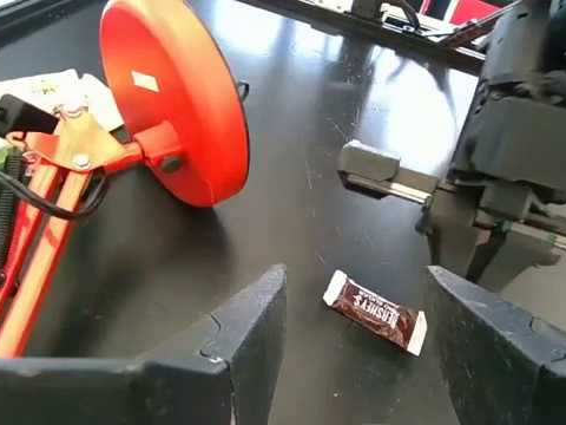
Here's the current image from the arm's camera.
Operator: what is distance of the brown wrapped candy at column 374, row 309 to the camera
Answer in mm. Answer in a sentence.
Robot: That's 273 mm.
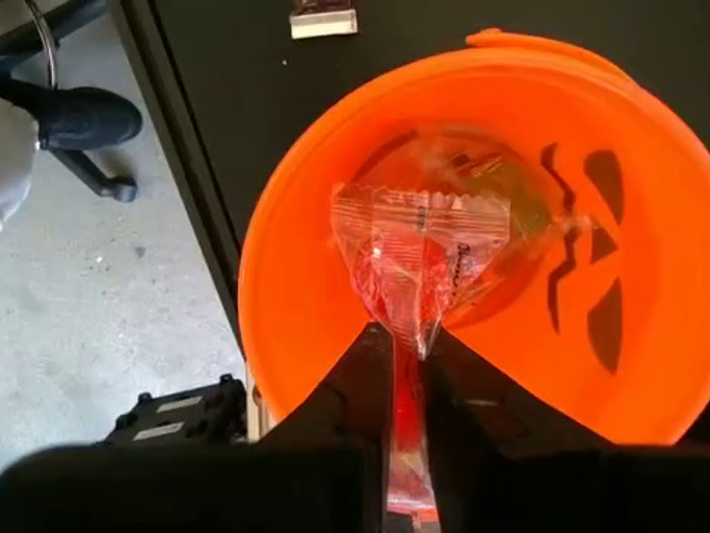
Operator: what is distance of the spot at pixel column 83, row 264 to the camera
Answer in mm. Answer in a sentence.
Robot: That's 1180 mm.
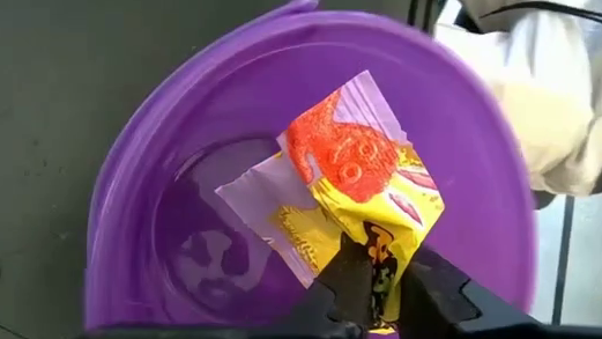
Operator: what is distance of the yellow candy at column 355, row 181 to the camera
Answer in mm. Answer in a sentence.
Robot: That's 92 mm.
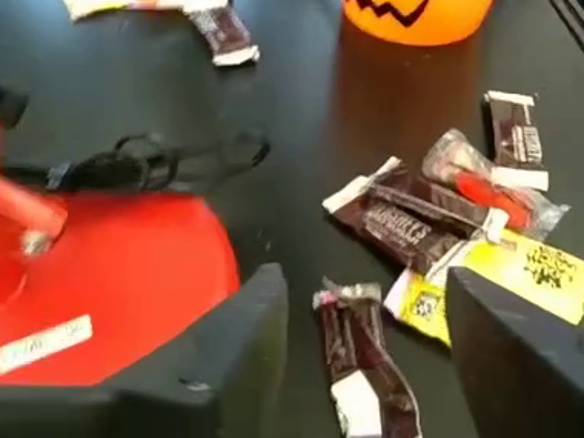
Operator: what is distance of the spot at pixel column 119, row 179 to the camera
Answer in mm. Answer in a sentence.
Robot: That's 226 mm.
